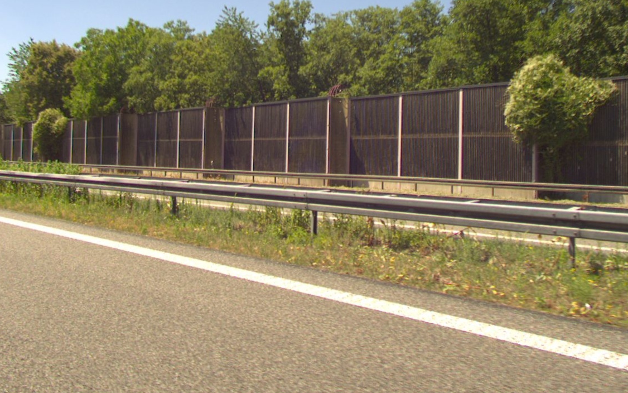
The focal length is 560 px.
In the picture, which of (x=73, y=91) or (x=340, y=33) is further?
(x=73, y=91)

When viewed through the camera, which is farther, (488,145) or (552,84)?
(488,145)

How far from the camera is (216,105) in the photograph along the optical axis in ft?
155

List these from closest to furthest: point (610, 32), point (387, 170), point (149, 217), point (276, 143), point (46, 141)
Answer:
point (149, 217)
point (610, 32)
point (387, 170)
point (276, 143)
point (46, 141)

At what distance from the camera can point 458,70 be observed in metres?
31.6

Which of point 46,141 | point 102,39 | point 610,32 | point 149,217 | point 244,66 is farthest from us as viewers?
point 46,141

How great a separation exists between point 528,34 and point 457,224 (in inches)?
1062

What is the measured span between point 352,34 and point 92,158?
100 ft

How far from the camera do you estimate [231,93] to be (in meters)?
42.0

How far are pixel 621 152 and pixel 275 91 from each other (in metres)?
29.6

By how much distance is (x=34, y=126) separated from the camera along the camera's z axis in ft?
194

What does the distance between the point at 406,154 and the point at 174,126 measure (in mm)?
21597

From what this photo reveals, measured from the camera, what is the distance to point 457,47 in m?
29.4

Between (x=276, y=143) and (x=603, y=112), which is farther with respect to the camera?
(x=276, y=143)

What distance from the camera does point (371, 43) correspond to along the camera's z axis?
120 ft

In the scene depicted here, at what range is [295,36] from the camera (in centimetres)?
4059

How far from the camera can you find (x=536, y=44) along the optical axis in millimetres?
28377

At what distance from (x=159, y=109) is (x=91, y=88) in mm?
8444

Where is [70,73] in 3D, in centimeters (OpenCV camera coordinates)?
(-2860, -1392, 6280)

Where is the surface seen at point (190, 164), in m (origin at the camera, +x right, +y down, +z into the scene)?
(-9.73, -2.39, 43.13)

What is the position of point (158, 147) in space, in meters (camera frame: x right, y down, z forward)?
(-13.37, -4.10, 46.98)

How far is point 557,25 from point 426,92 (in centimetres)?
902

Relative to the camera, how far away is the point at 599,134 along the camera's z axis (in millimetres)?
25406
